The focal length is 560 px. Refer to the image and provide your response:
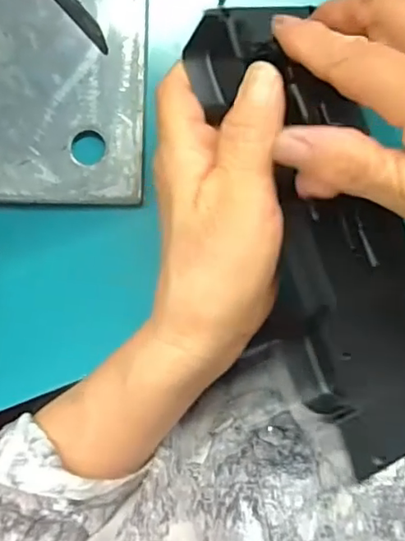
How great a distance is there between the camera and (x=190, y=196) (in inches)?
8.42

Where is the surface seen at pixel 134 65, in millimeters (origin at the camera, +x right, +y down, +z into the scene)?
(-35, -105, 278)

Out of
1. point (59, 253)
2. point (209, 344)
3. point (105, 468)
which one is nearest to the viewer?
point (209, 344)

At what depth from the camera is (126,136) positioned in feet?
0.926

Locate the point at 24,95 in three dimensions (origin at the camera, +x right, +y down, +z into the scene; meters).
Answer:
(-0.093, -0.091, 0.281)

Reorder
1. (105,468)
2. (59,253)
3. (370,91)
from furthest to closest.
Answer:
(59,253), (105,468), (370,91)

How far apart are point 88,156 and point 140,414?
0.428ft

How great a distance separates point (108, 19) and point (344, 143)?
15.4 cm

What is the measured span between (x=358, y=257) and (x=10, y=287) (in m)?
0.182

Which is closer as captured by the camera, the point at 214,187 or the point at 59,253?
the point at 214,187

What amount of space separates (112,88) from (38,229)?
0.287 feet

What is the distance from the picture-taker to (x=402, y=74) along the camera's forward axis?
184 mm

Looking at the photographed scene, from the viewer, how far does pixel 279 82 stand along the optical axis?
21.3 centimetres

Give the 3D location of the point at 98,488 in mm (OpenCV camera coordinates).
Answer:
(-47, 97, 258)

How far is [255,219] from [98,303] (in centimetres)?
13.4

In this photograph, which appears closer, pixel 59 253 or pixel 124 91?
pixel 124 91

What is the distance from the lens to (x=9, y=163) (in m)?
0.285

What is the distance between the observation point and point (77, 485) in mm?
256

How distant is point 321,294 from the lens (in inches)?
8.94

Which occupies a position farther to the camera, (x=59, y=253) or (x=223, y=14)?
(x=59, y=253)

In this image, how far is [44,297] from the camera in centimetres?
30.9

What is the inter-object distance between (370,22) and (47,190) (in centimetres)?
17.3

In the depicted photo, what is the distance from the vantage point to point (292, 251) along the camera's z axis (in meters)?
0.228
